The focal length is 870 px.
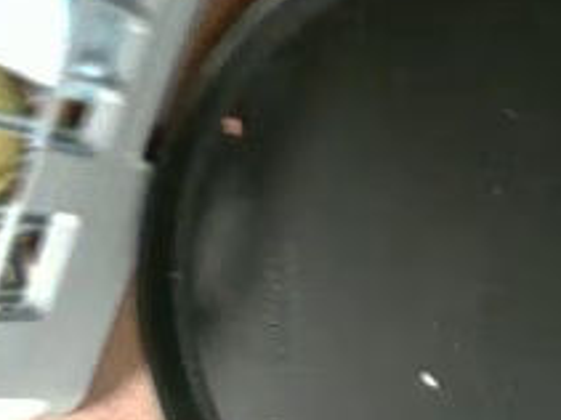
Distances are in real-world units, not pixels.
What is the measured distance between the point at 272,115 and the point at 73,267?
0.14 meters

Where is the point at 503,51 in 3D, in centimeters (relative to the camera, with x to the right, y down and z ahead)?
(10.8, -7.7, 42.2)

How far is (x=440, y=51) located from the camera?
17.23 inches

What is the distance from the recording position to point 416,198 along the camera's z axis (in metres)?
0.44

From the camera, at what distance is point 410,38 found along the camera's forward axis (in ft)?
1.46

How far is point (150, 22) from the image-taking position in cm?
45.7

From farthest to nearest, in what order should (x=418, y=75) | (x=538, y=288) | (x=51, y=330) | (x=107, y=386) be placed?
(x=107, y=386)
(x=51, y=330)
(x=418, y=75)
(x=538, y=288)

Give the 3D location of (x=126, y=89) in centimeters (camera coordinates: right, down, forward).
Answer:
(-8.3, -6.5, 46.2)

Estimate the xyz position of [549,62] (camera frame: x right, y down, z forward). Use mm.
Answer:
(127, -70, 412)

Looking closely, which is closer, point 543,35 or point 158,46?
point 543,35

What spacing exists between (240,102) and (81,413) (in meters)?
0.22

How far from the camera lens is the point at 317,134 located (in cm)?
46.6

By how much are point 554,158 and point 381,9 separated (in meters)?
0.12

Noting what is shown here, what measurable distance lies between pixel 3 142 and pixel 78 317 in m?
0.11

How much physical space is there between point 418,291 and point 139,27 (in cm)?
20.0

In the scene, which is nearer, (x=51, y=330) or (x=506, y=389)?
(x=506, y=389)

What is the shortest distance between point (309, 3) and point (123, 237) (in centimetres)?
17.1

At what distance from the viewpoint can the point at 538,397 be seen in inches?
15.93

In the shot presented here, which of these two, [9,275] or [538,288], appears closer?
[538,288]

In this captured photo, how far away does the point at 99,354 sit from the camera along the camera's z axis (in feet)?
1.72

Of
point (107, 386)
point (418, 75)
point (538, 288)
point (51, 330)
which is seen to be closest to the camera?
point (538, 288)

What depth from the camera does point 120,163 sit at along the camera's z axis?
1.567 ft

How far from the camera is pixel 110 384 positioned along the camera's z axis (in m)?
0.52
